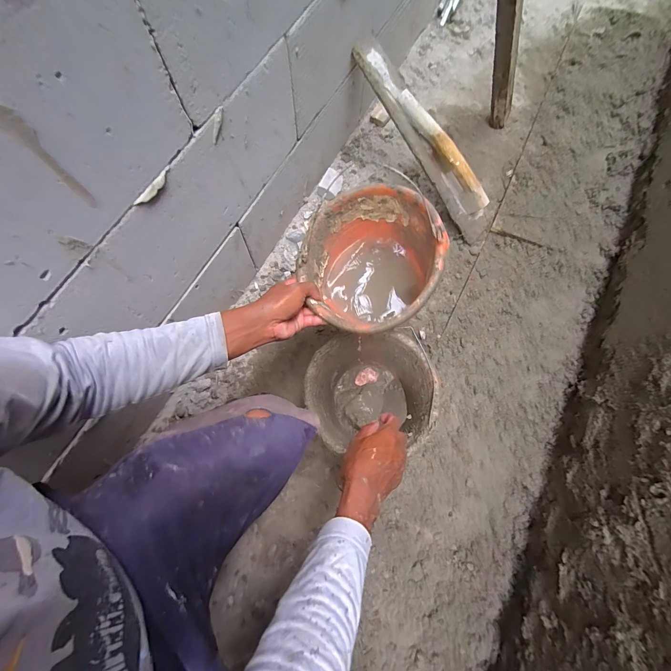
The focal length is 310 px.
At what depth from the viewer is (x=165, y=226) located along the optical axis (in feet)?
1.555

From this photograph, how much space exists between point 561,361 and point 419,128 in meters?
0.668

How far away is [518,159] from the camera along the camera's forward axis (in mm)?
968

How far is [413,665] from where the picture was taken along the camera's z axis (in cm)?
58.7

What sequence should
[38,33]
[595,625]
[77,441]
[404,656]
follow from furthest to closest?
[404,656]
[77,441]
[595,625]
[38,33]

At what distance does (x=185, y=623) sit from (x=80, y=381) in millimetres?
303

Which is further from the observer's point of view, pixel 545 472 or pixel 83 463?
pixel 545 472

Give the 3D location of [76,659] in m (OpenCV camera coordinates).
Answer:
(-0.193, 0.240, 0.232)

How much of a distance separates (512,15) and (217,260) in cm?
92.8

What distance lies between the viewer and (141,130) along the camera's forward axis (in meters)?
0.375

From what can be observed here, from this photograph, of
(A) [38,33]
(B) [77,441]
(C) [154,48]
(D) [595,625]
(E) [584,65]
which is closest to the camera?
(A) [38,33]

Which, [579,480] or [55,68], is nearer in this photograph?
[55,68]

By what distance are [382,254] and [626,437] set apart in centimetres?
51.3

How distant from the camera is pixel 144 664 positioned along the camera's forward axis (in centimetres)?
28.7

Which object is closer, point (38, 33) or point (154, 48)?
point (38, 33)

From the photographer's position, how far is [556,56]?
1137 mm

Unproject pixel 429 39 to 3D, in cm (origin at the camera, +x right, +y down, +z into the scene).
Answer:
(34.3, -107.8, 114.2)

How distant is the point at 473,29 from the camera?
1188 millimetres

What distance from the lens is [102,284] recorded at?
42.4 centimetres

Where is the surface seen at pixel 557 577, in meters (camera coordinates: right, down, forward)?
(0.360, 0.391, 0.507)

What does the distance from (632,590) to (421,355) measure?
41.2 centimetres

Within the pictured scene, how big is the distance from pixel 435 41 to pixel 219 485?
1569 millimetres

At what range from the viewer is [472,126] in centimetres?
104.7
